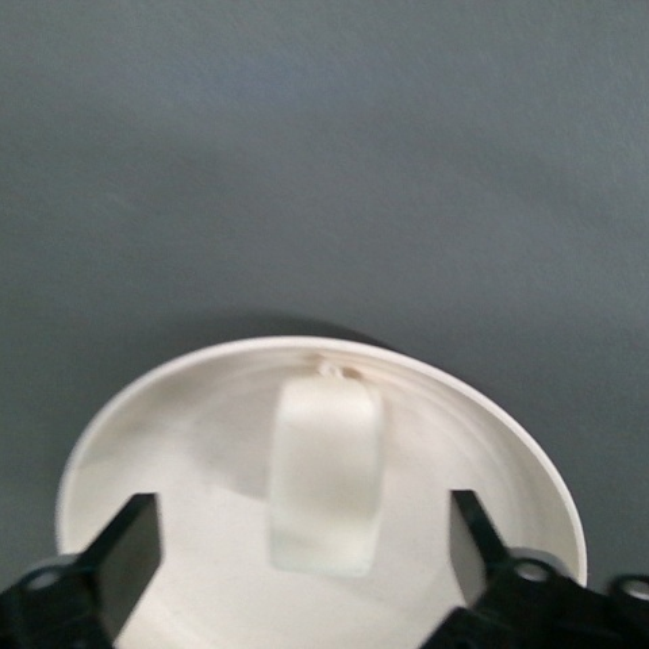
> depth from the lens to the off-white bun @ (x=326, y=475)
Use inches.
7.1 inches
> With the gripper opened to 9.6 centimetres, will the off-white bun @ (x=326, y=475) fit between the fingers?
yes
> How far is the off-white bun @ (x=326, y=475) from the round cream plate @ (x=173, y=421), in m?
0.065 metres
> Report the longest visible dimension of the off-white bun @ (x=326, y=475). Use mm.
75 millimetres
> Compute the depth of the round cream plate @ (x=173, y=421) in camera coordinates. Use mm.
203 millimetres
